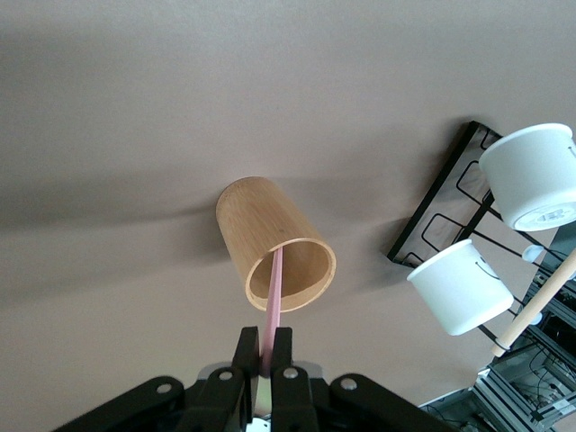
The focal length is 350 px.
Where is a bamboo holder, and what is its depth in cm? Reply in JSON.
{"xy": [258, 218], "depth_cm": 30.8}
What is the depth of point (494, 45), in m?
0.411
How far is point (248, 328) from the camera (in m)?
0.156
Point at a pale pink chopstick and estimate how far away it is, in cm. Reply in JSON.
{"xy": [274, 292], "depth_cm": 19.9}
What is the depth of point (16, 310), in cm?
35.0
